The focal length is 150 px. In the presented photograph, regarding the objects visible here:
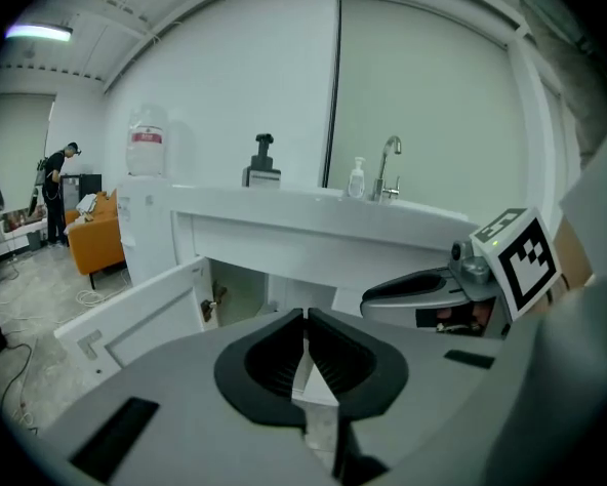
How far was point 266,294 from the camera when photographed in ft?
2.772

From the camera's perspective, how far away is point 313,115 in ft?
1.963

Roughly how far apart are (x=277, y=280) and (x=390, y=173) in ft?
2.873

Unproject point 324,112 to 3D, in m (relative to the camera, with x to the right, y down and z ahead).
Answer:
(0.097, -0.608, 0.584)

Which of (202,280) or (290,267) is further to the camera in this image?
(202,280)

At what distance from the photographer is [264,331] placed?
0.074 metres

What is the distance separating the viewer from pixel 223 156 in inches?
29.15

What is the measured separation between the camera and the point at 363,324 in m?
0.080

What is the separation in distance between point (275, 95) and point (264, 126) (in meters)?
0.182

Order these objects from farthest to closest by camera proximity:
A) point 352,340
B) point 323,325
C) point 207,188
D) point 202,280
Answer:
point 202,280 > point 207,188 > point 323,325 > point 352,340

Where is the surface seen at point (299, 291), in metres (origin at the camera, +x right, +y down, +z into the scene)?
(-0.021, 0.279, 0.866)

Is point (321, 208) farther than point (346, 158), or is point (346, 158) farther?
point (346, 158)

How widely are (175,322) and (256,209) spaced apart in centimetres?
27.8

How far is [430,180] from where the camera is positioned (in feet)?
2.313

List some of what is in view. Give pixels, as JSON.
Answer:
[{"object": "open door", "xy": [140, 313]}]

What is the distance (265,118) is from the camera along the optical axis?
2.111 ft

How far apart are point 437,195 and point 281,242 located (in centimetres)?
98.5

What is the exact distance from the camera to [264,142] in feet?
0.895
